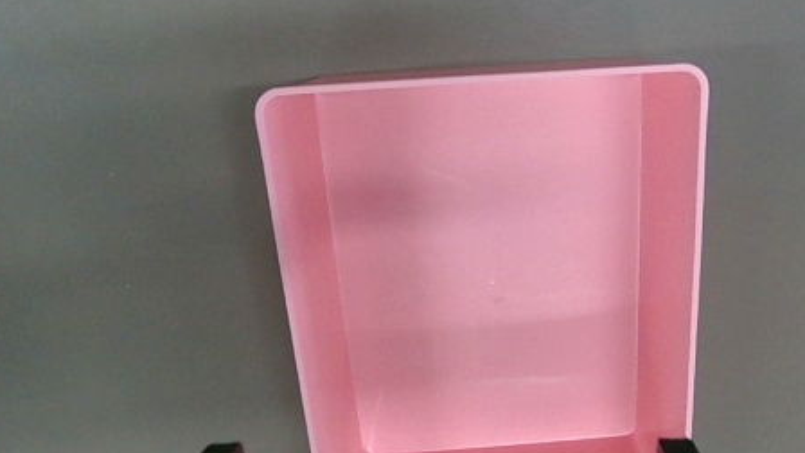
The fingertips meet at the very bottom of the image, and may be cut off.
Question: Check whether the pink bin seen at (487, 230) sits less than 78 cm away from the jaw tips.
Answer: Yes

